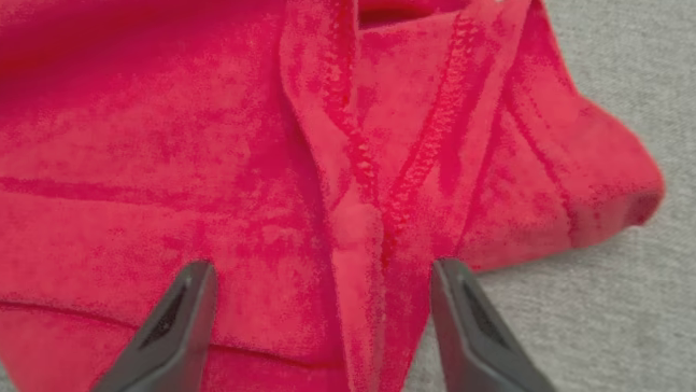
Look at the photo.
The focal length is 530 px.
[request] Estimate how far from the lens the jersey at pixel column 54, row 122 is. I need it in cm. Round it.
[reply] approximately 12 cm
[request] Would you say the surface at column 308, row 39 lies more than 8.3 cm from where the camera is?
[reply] yes
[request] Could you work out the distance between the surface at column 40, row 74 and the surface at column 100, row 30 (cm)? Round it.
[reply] approximately 2 cm
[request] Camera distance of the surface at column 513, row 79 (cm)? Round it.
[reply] approximately 13 cm
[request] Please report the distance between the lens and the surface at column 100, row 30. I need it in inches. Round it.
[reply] approximately 5 in
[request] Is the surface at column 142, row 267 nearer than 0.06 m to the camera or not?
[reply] no
